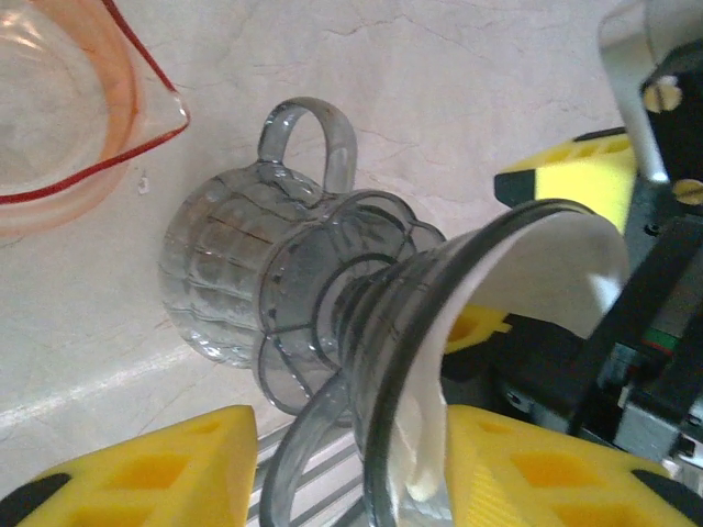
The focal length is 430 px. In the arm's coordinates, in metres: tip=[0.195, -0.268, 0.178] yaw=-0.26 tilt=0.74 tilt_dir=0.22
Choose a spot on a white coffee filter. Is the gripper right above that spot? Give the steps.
White coffee filter: at (556, 258)
Going straight down, the gripper lands at: (348, 427)
Error right in the picture ≈ 0.069 m
Error up in the picture ≈ 0.033 m
Picture right, in the arm's axes = (cos(yaw), sin(yaw)) = (cos(-0.26), sin(-0.26)) = (0.966, -0.257)
Picture up, in the arm's axes = (-sin(yaw), cos(yaw)) = (0.257, 0.966)
Move = error right * picture right + error up * picture up = 0.069 * (0.966, -0.257) + 0.033 * (0.257, 0.966) = (0.075, 0.014) m
Goal = tip + move = (0.195, -0.268) + (0.075, 0.014) = (0.270, -0.254) m
Length of the move = sqrt(0.075^2 + 0.014^2) = 0.076 m
Lined up (within 0.02 m)? 0.076 >= 0.02, so no
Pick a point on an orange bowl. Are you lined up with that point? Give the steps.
Orange bowl: at (67, 99)
Going straight down, the gripper lands at: (348, 427)
Error right in the picture ≈ -0.027 m
Error up in the picture ≈ 0.094 m
Picture right, in the arm's axes = (cos(yaw), sin(yaw)) = (cos(-0.26), sin(-0.26)) = (0.966, -0.257)
Picture up, in the arm's axes = (-sin(yaw), cos(yaw)) = (0.257, 0.966)
Move = error right * picture right + error up * picture up = -0.027 * (0.966, -0.257) + 0.094 * (0.257, 0.966) = (-0.002, 0.098) m
Goal = tip + move = (0.195, -0.268) + (-0.002, 0.098) = (0.193, -0.170) m
Length of the move = sqrt((-0.002)^2 + 0.098^2) = 0.098 m
Lined up (within 0.02 m)? 0.098 >= 0.02, so no
